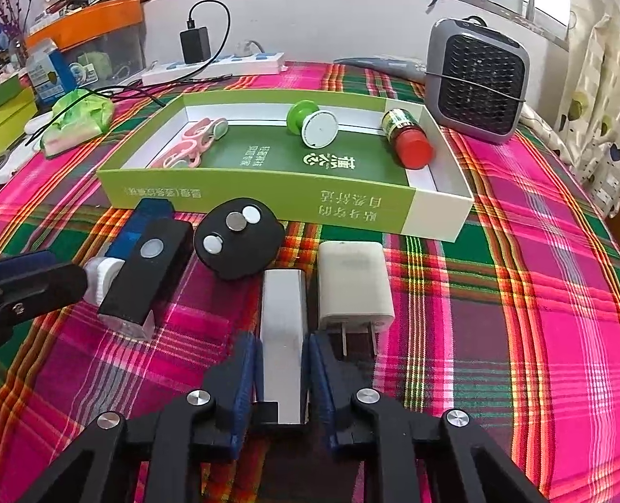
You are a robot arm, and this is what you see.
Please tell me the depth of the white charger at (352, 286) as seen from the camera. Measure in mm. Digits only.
127
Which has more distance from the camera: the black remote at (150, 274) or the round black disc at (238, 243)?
round black disc
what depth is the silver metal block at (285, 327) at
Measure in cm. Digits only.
12.2
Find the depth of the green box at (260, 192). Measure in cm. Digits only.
16.3
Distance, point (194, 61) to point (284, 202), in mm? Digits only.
432
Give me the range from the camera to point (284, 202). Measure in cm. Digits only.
16.7
